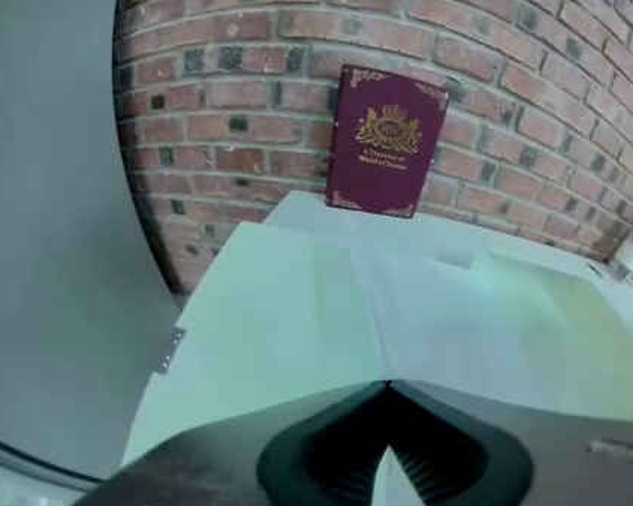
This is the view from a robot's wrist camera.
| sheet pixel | (449, 327) |
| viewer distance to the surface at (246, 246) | 25 centimeters |
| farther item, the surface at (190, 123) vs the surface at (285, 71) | the surface at (190, 123) |
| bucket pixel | not visible |
